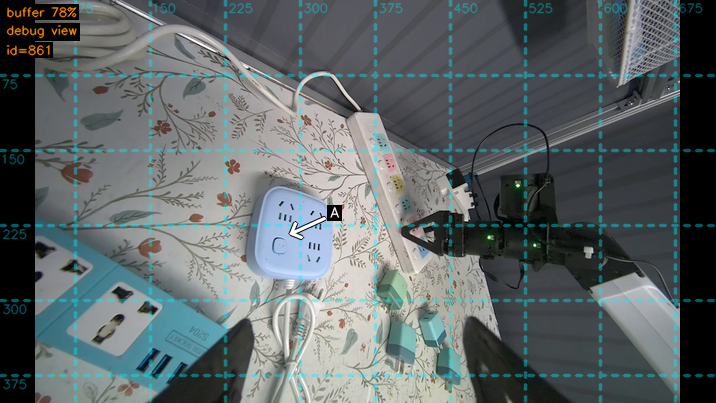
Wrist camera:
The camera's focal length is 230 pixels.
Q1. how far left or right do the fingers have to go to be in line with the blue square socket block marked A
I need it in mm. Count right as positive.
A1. -74

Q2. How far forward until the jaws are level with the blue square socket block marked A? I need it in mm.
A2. 157

